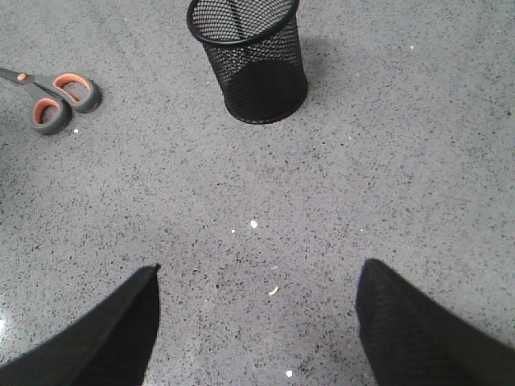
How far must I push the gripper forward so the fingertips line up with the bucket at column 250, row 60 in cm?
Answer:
~21.5 centimetres
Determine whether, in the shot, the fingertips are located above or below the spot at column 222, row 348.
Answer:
above
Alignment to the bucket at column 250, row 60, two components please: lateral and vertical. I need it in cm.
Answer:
0.5 centimetres left, 5.4 centimetres up
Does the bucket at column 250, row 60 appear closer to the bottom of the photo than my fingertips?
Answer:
no
